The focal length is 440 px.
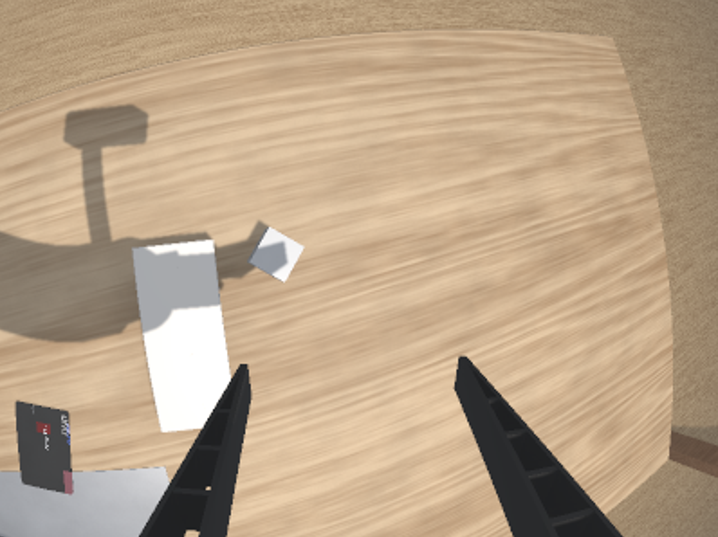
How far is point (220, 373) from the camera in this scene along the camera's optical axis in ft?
1.03

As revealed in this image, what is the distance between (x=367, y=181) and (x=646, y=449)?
59.5 centimetres

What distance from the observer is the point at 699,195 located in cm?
181.0

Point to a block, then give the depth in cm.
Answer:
(275, 254), 32.3 cm

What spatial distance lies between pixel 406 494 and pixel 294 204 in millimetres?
306

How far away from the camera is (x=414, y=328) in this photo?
1.301 ft

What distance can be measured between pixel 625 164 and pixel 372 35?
1.217ft

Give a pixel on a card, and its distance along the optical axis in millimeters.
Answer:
(44, 447), 289 millimeters

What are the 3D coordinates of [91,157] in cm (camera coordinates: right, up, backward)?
(-21.9, 9.0, -30.2)

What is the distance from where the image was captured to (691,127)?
180.1cm

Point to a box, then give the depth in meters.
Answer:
(183,330), 0.303 meters

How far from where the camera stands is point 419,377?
40.0 cm

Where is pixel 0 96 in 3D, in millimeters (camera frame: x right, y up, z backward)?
(-1000, 481, -857)

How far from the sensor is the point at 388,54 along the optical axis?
38.3 centimetres

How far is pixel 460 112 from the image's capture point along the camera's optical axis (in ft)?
1.34

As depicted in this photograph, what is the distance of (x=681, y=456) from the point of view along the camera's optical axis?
4.835ft
